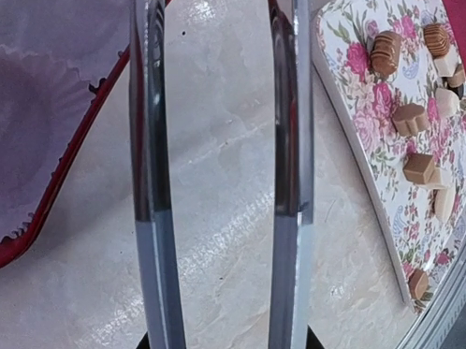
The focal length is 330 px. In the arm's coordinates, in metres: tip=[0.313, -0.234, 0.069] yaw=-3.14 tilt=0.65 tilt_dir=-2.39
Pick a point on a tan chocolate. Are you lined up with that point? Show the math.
Tan chocolate: pixel (411, 119)
Where the gripper would land, going straight down: (162, 262)
Offset right in the picture ≈ 0.177 m
Offset up in the picture ≈ 0.072 m
Picture right, in the arm's axes = (cos(yaw), sin(yaw)) = (cos(-3.14), sin(-3.14)) = (-1.000, -0.002)
Picture up, in the arm's axes = (-sin(yaw), cos(yaw)) = (0.002, -1.000)
Move = offset right × picture right + offset up × picture up = 0.177 × (-1.000, -0.002) + 0.072 × (0.002, -1.000) = (-0.177, -0.072) m
New position = tip + move = (0.313, -0.234) + (-0.177, -0.072) = (0.136, -0.306) m
Length of the move = √((-0.177)² + (-0.072)²) = 0.191 m
Lined up (within 0.02 m)? 0.191 ≥ 0.02, so no
